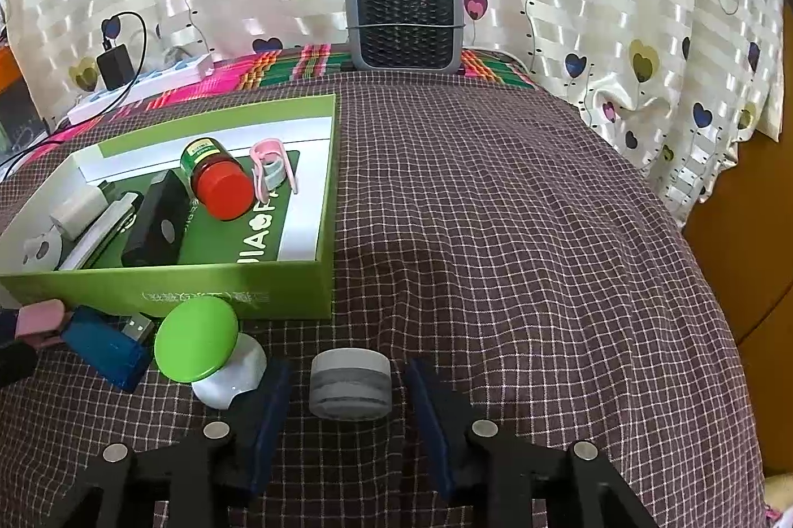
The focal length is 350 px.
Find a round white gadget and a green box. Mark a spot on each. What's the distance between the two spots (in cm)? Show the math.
Round white gadget: pixel (349, 379), depth ≈ 10.2 cm
Green box: pixel (264, 282), depth ≈ 12.1 cm
Gap across the image ≈ 4.2 cm
Depth gap = 12.1 − 10.2 = 1.9 cm
Straight-line distance = √(gap across the image² + depth gap²) = √(4.2² + 1.9²) = 4.6 cm
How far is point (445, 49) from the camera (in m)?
0.28
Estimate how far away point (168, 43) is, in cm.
41.7
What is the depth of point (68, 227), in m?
0.18
